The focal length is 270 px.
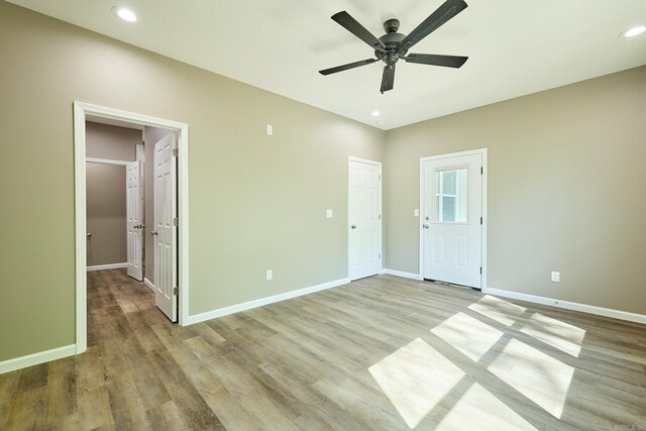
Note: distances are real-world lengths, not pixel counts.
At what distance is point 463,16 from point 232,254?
3323 millimetres

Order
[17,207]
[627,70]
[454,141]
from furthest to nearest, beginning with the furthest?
[454,141]
[627,70]
[17,207]

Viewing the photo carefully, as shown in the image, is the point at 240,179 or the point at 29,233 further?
the point at 240,179

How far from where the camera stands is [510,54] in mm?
2809

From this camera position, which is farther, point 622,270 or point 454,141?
point 454,141

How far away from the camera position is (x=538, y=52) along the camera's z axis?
9.18ft

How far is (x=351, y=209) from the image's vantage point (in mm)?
4836

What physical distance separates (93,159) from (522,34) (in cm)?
686

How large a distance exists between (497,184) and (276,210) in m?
3.30

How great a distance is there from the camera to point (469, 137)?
437cm

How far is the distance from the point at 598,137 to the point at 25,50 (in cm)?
587

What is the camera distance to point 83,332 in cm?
243

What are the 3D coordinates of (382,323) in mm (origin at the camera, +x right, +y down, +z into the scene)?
(664, 1214, 3068)

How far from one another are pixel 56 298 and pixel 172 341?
1016 millimetres

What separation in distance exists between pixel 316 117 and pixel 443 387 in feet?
12.3

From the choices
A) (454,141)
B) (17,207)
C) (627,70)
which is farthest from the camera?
(454,141)

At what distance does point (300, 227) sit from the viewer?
13.4ft

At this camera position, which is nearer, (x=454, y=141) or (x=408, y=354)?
(x=408, y=354)

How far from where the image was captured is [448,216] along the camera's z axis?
182 inches

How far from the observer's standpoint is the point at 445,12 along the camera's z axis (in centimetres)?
179

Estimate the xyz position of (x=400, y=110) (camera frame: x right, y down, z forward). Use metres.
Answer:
(1.24, -1.69, 4.39)

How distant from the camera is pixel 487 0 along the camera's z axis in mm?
2092

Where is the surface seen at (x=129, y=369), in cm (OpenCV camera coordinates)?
(-154, 123, 217)
